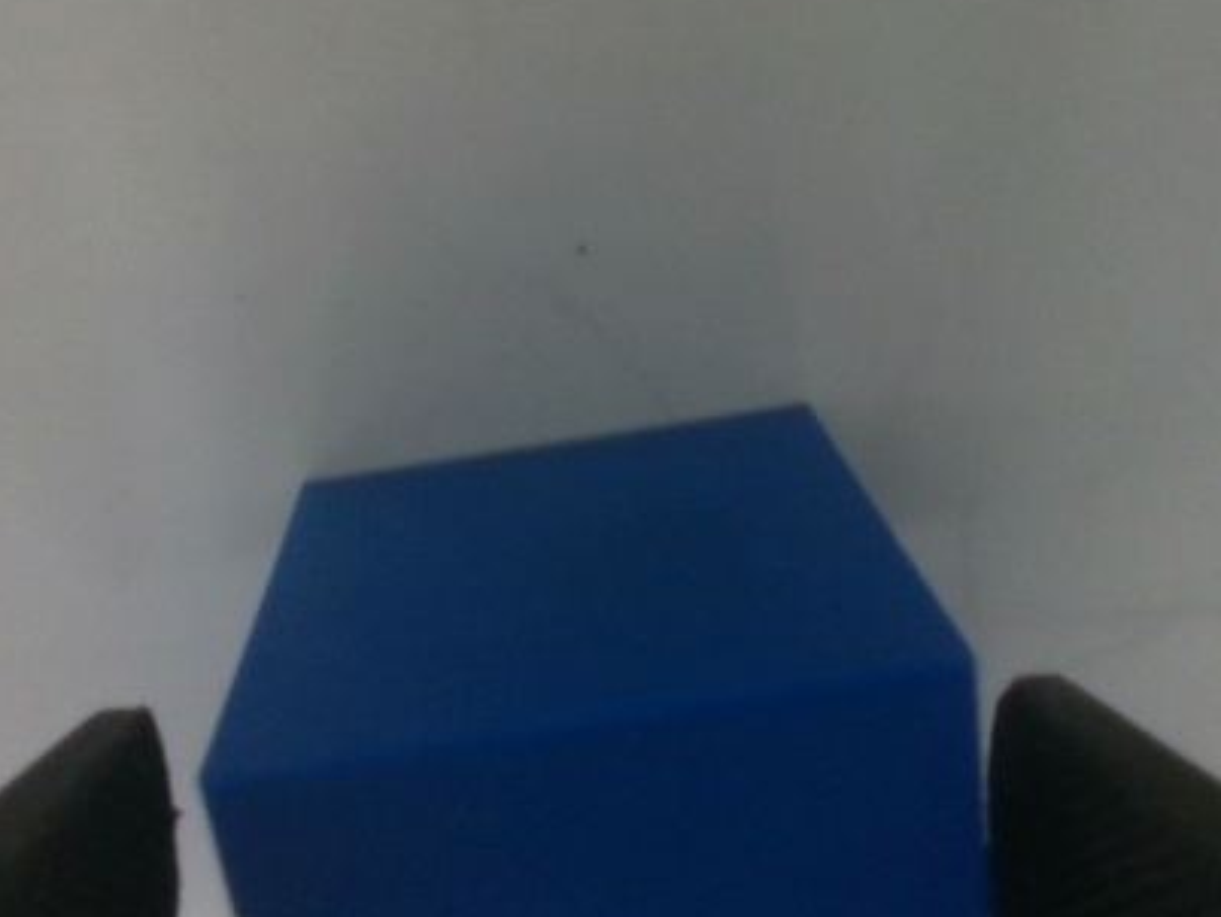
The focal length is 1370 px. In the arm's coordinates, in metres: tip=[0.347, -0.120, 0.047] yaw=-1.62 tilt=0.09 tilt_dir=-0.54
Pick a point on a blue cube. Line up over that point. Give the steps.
Blue cube: pixel (596, 699)
Where the gripper would land: (607, 789)
Error right in the image: about -0.002 m
Error up in the image: about 0.021 m
Image right, in the arm's axes = (cos(yaw), sin(yaw)) = (cos(-1.62), sin(-1.62)) = (-0.049, -0.999)
Image up, in the arm's axes = (-sin(yaw), cos(yaw)) = (0.999, -0.049)
Move = error right * image right + error up * image up = -0.002 * (-0.049, -0.999) + 0.021 * (0.999, -0.049) = (0.021, 0.001) m
Goal = tip + move = (0.347, -0.120) + (0.021, 0.001) = (0.368, -0.119) m
Length of the move = sqrt(0.021^2 + 0.001^2) = 0.021 m
Lined up already (within 0.02 m)? 0.021 >= 0.02, so no
